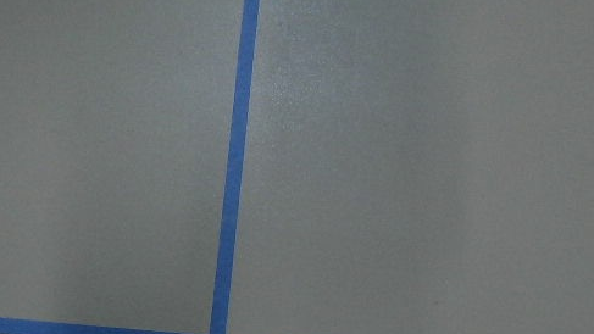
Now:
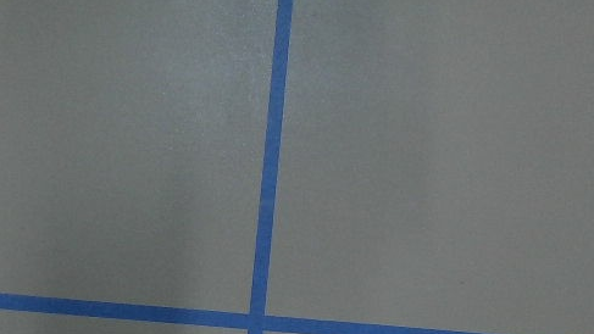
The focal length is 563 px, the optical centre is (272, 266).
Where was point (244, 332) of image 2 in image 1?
out of view
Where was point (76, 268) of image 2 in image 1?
[30, 288]
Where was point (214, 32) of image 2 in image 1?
[175, 43]
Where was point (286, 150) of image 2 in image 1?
[249, 164]
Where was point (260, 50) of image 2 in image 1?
[223, 61]
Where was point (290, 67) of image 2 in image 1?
[255, 78]
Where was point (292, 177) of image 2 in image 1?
[255, 192]
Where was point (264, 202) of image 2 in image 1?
[225, 219]
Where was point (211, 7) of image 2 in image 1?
[173, 19]
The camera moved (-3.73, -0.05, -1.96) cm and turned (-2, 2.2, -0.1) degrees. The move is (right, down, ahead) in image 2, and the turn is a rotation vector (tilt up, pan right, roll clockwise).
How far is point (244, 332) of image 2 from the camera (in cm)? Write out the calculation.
Same point in image 1: out of view, so can't triangulate
Depth by eye ≈ 36.4 cm
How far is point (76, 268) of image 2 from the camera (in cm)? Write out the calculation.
Same point in image 1: (30, 288)
Lens distortion: small
With the camera's turn undone = (30, 288) rotated by (2, -2.2, 0.1) degrees = (4, 268)
Shift in x = 4 − 76 = -72 px
Pixels from centre = 4 − 272 = -268 px
Depth = (focal length × move right − pixels from centre × move ahead) / shift = (563 × (-3.73) − (-268) × (-1.96)) / (-72) = (-2099.99 − 525.28) / (-72) = -2625.27 / (-72) = 36.5 cm
